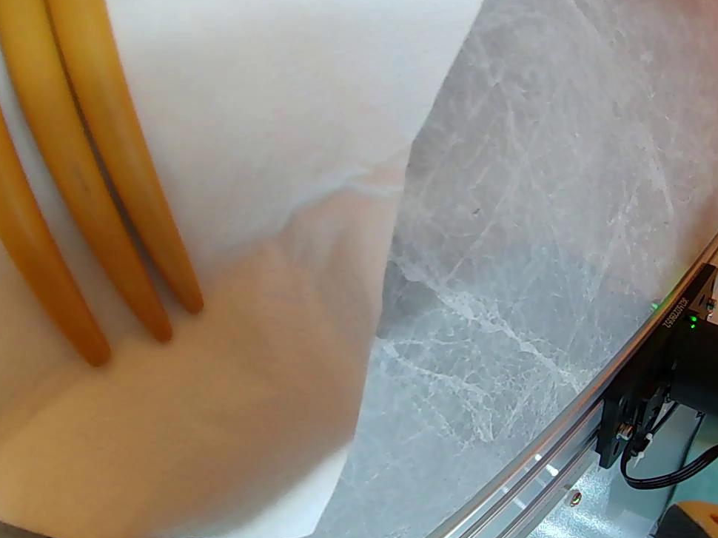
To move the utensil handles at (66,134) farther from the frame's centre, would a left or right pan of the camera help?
right
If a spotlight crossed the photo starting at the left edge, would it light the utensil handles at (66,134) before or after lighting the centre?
before
